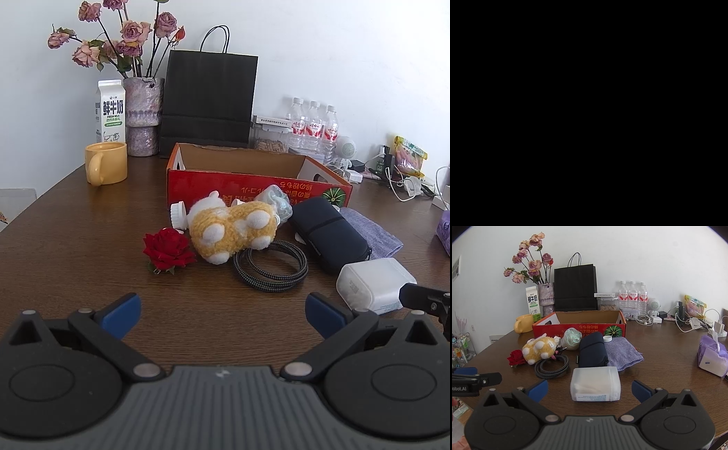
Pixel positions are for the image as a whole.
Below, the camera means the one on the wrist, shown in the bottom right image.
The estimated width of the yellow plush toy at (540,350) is 0.058 m.
